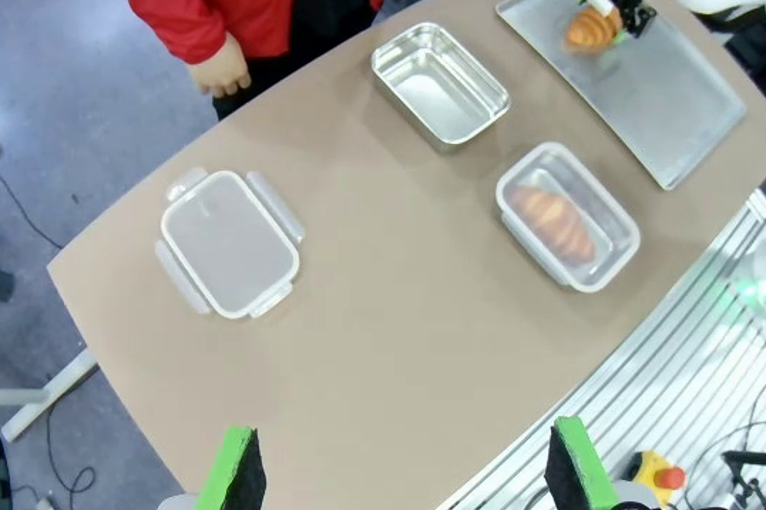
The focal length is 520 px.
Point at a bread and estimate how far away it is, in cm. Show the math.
Pixel: (553, 217)
Opposite edges: (526, 187), (592, 260)
Span in the image = sqrt((592 - 526)**2 + (260 - 187)**2) = 98 px
Real span ~ 13.6 cm
Distance = focal length * real span / span in the image = 520 * 13.6 / 98 = 72.2 cm
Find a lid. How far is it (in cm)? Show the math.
Pixel: (221, 231)
Opposite edges: (188, 276), (270, 214)
Span in the image = sqrt((270 - 188)**2 + (276 - 214)**2) = 103 px
Real span ~ 13.5 cm
Distance = focal length * real span / span in the image = 520 * 13.5 / 103 = 68.2 cm
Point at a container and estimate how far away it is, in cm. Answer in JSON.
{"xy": [426, 71], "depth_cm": 72.4}
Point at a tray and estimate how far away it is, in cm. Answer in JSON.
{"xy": [654, 89], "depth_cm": 76.3}
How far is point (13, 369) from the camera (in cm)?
136.5
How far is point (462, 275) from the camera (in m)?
0.67
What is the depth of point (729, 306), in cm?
85.8
